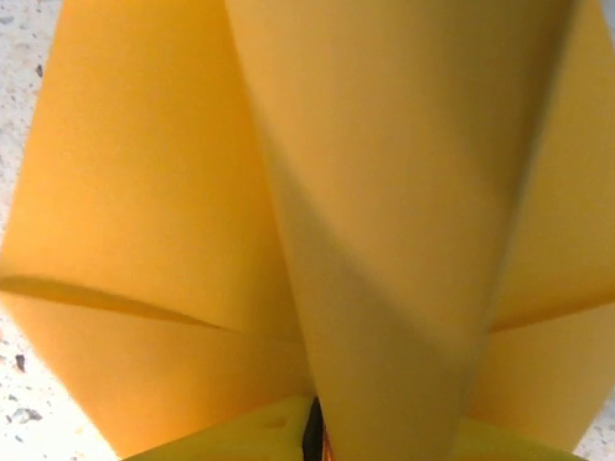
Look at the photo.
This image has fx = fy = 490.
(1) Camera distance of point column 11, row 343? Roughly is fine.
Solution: That's 4 inches.
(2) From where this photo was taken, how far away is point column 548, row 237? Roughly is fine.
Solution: Maybe 3 inches.
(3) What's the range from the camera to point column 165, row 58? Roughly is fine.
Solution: Its depth is about 3 inches.
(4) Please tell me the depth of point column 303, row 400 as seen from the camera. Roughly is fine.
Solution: 3 inches, roughly.
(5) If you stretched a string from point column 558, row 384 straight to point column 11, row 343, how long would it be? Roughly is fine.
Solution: They're about 4 inches apart.
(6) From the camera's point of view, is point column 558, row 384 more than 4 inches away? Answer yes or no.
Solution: No
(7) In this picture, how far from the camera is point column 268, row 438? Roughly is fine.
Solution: Close to 3 inches.
